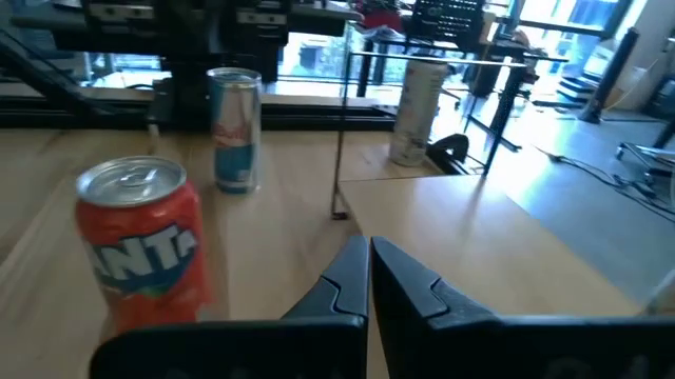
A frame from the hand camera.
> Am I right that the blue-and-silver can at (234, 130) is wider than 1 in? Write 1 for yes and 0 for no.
1
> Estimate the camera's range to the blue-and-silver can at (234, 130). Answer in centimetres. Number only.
36.2
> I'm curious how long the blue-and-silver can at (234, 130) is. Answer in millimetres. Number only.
139
